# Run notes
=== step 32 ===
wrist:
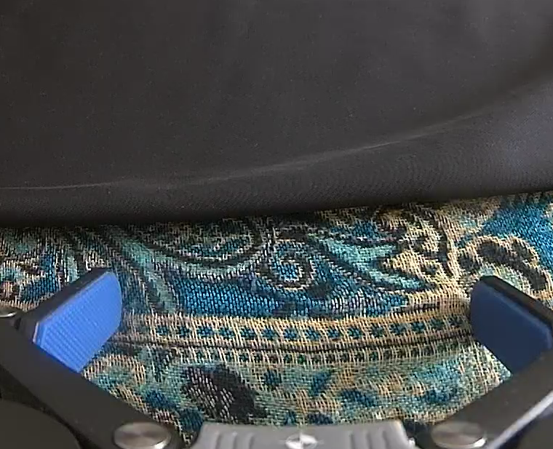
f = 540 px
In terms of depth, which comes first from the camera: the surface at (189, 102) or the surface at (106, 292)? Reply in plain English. That would be the surface at (106, 292).
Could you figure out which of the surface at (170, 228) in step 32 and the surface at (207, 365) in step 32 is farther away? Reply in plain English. Probably the surface at (170, 228) in step 32.
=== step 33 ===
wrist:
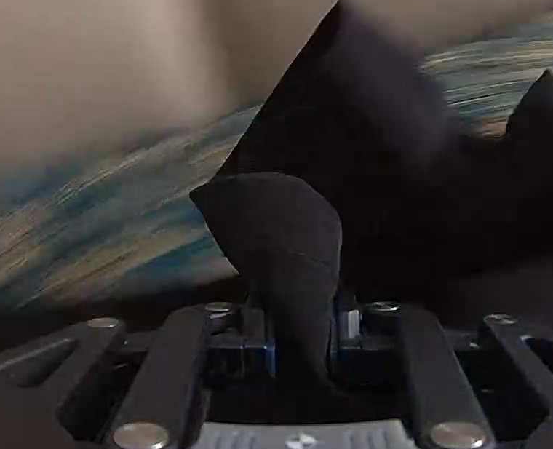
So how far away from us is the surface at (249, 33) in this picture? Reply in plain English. Its depth is about 17.9 inches.
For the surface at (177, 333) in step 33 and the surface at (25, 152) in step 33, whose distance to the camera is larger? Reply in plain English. The surface at (25, 152) in step 33 sits farther back.
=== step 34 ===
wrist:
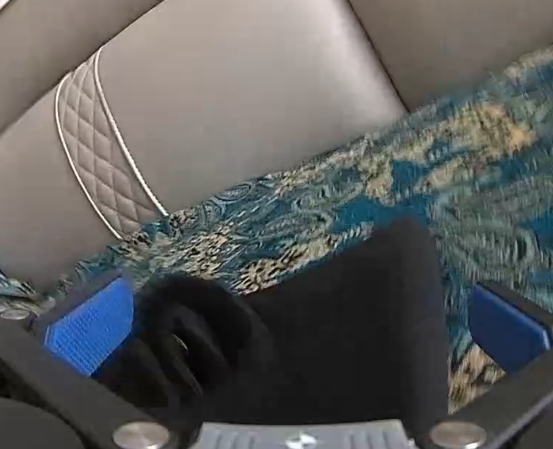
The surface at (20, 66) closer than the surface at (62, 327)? No.
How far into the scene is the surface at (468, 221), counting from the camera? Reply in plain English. The depth is 10.0 inches.
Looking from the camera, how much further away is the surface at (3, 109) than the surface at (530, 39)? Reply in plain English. It's 10.2 inches deeper.
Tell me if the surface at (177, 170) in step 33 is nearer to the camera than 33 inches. Yes.
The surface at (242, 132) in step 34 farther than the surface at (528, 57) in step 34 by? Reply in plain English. 5.7 inches more distance.
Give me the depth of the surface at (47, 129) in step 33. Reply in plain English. 17.8 inches from the camera.
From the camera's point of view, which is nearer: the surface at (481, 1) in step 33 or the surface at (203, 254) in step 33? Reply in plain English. The nearer one is the surface at (203, 254) in step 33.
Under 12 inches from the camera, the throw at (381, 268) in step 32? Yes.
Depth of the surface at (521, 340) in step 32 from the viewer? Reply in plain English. It's 3.7 inches away.
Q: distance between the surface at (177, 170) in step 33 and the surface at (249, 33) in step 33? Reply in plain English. I get 7.0 inches.
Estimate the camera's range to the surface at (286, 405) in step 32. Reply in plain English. I'd estimate 4.7 inches.
